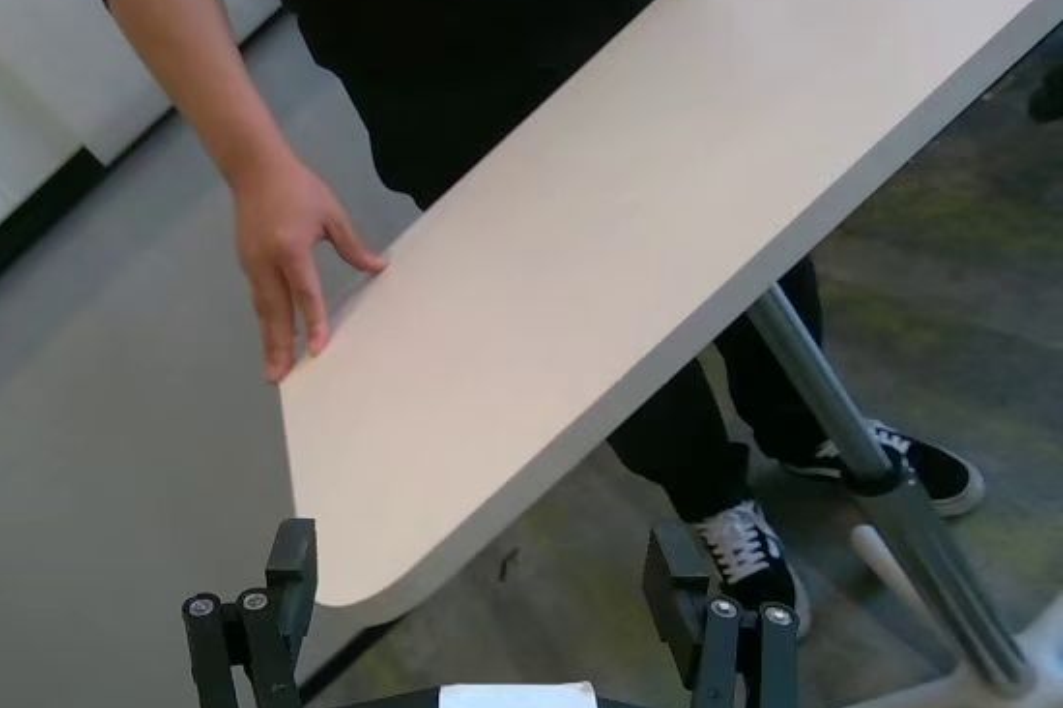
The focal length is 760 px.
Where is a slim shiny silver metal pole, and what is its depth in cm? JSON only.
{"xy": [897, 507], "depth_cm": 58.5}
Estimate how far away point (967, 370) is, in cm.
110.5
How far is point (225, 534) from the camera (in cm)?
141.1
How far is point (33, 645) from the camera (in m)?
1.37
